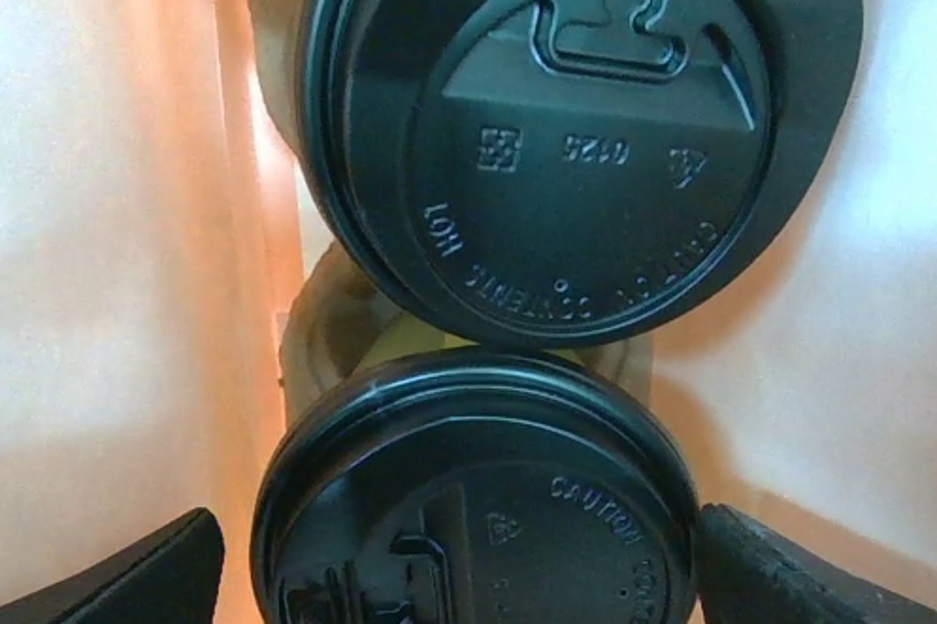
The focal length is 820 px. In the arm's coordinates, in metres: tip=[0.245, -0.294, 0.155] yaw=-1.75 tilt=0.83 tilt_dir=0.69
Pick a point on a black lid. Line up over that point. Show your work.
Black lid: pixel (476, 532)
Spot straight below the gripper: (458, 526)
Gap right in the image: about 0.010 m
Gap up in the image: about 0.006 m
Image right, in the arm's axes = (cos(yaw), sin(yaw)) = (cos(-1.75), sin(-1.75)) = (-0.178, -0.984)
Image up, in the arm's axes = (-sin(yaw), cos(yaw)) = (0.984, -0.178)
Move = gap right * image right + gap up * image up = 0.010 * (-0.178, -0.984) + 0.006 * (0.984, -0.178) = (0.004, -0.011) m
New position = tip + move = (0.245, -0.294) + (0.004, -0.011) = (0.249, -0.305) m
Length of the move = sqrt(0.004^2 + (-0.011)^2) = 0.012 m
Lined up before the move (within 0.02 m)? 0.012 < 0.02, so yes
